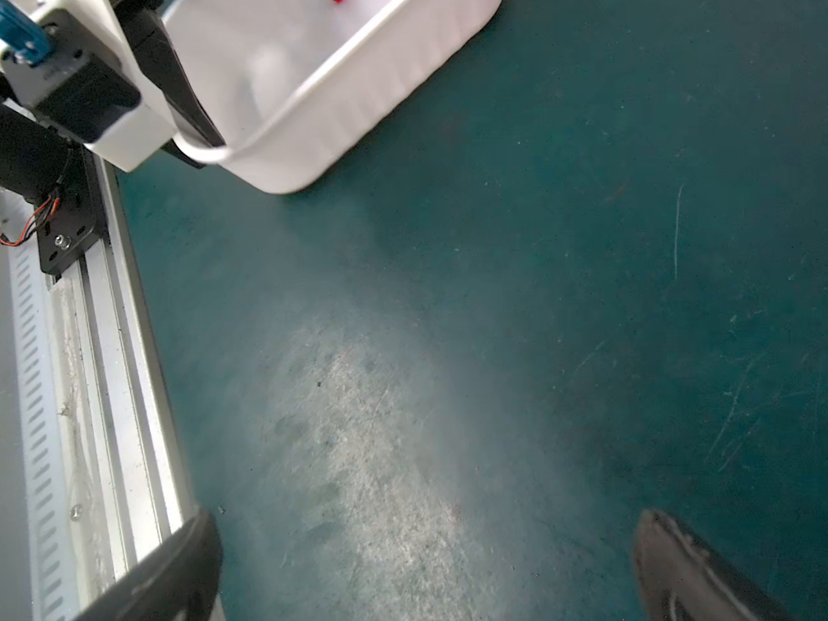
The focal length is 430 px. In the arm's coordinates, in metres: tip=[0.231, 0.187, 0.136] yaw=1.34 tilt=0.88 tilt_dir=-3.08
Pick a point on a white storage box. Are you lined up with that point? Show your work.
White storage box: at (278, 33)
Spot straight below the gripper: (507, 508)
Offset right in the picture ≈ -0.168 m
Offset up in the picture ≈ 0.334 m
Picture right, in the arm's axes = (cos(yaw), sin(yaw)) = (cos(1.34), sin(1.34)) = (0.229, 0.973)
Picture up, in the arm's axes = (-sin(yaw), cos(yaw)) = (-0.973, 0.229)
Move = offset right × picture right + offset up × picture up = -0.168 × (0.229, 0.973) + 0.334 × (-0.973, 0.229) = (-0.363, -0.087) m
Target = tip + move = (0.231, 0.187) + (-0.363, -0.087) = (-0.132, 0.100) m
Distance to move = √((-0.363)² + (-0.087)²) = 0.373 m
Lined up (within 0.02 m)? 0.373 ≥ 0.02, so no
